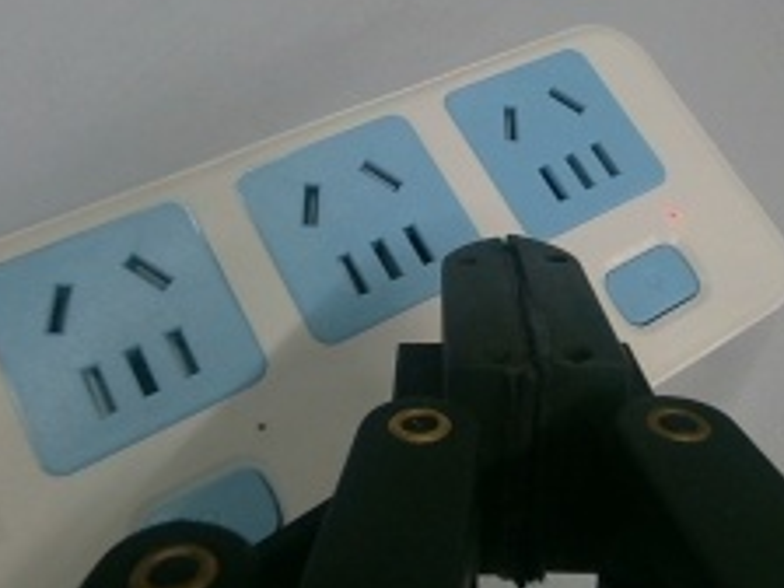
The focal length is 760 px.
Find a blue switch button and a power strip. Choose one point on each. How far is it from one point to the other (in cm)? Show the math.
Blue switch button: pixel (652, 285), depth ≈ 13.8 cm
Power strip: pixel (110, 376), depth ≈ 11.2 cm
Gap in the image plane ≈ 8.8 cm
Depth gap = 13.8 − 11.2 = 2.6 cm
Straight-line distance = √(gap in the image plane² + depth gap²) = √(8.8² + 2.6²) = 9.2 cm
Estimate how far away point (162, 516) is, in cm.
10.6
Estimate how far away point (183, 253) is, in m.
0.121
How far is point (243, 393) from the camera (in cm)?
11.5
